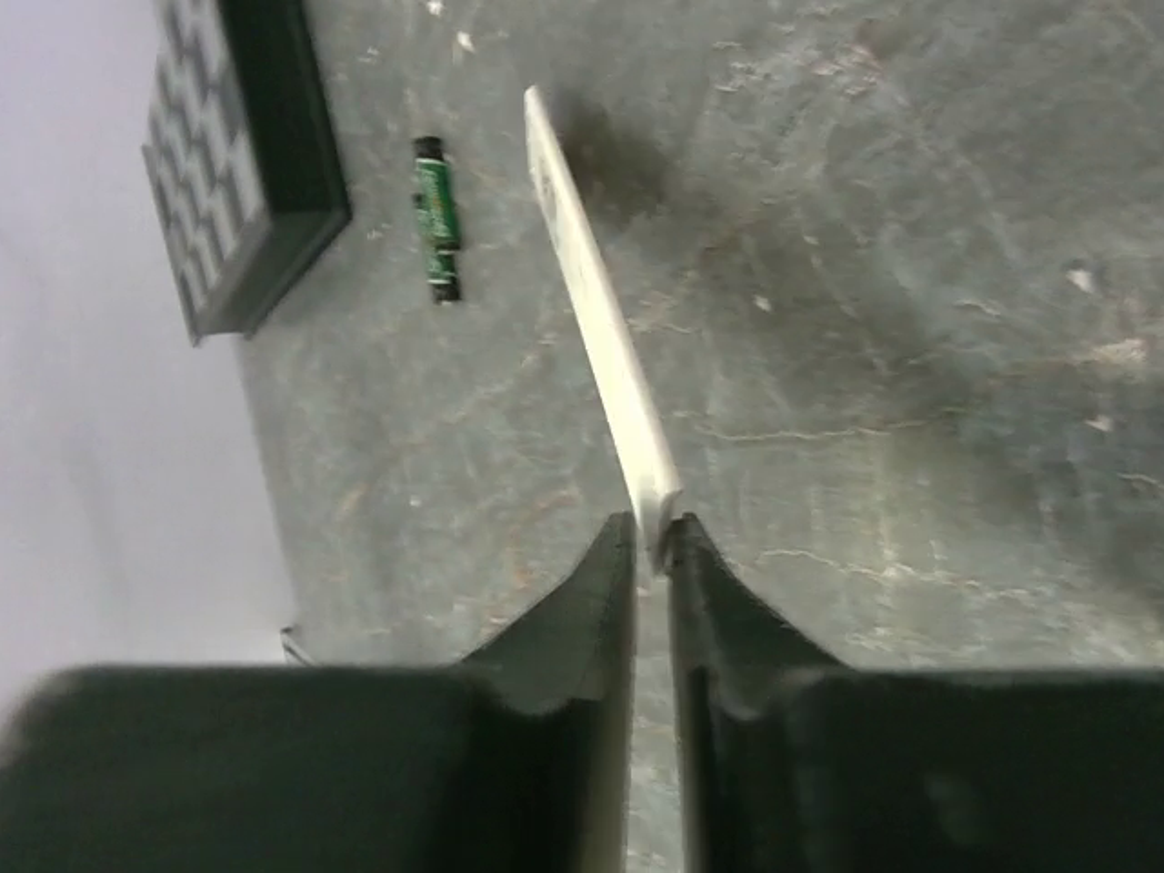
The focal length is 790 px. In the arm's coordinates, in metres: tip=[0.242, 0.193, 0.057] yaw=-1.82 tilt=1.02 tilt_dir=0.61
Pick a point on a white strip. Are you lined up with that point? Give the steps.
White strip: pixel (646, 462)
Spot straight below the gripper: (825, 471)
Error right in the image ≈ -0.004 m
Error up in the image ≈ 0.011 m
Image right, in the arm's axes = (cos(yaw), sin(yaw)) = (cos(-1.82), sin(-1.82)) = (-0.247, -0.969)
Image up, in the arm's axes = (-sin(yaw), cos(yaw)) = (0.969, -0.247)
Move = error right × image right + error up × image up = -0.004 × (-0.247, -0.969) + 0.011 × (0.969, -0.247) = (0.012, 0.001) m
Goal = tip + move = (0.242, 0.193) + (0.012, 0.001) = (0.254, 0.194) m
Length of the move = √(0.012² + 0.001²) = 0.012 m
Lined up (within 0.02 m)? 0.012 < 0.02, so yes
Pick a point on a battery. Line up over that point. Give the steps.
Battery: pixel (431, 171)
Spot straight below the gripper: (825, 471)
Error right in the image ≈ -0.189 m
Error up in the image ≈ 0.070 m
Image right, in the arm's axes = (cos(yaw), sin(yaw)) = (cos(-1.82), sin(-1.82)) = (-0.247, -0.969)
Image up, in the arm's axes = (-sin(yaw), cos(yaw)) = (0.969, -0.247)
Move = error right × image right + error up × image up = -0.189 × (-0.247, -0.969) + 0.070 × (0.969, -0.247) = (0.115, 0.166) m
Goal = tip + move = (0.242, 0.193) + (0.115, 0.166) = (0.357, 0.359) m
Length of the move = √(0.115² + 0.166²) = 0.202 m
Lined up already (within 0.02 m)? 0.202 ≥ 0.02, so no
